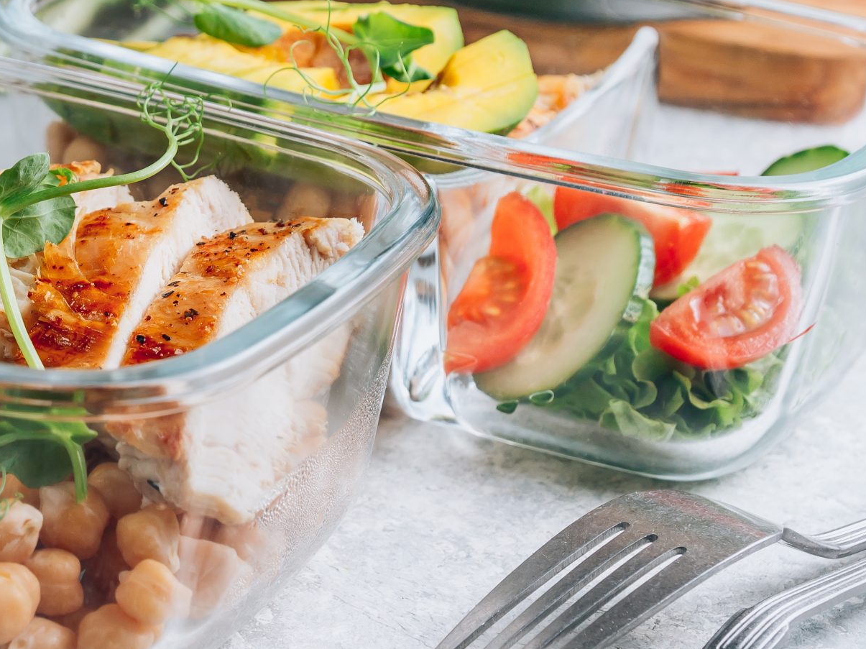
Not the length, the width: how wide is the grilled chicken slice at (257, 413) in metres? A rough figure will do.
around 0.03 metres
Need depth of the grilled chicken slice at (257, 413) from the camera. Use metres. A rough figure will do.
around 0.43 metres
